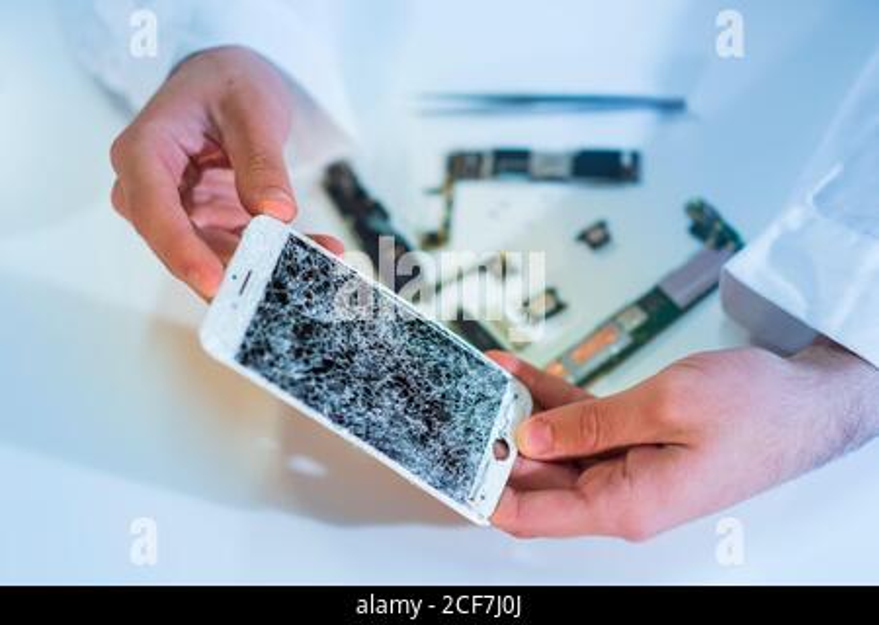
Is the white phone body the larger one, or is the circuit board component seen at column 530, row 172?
white phone body
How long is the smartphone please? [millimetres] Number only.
133
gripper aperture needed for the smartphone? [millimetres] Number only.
57
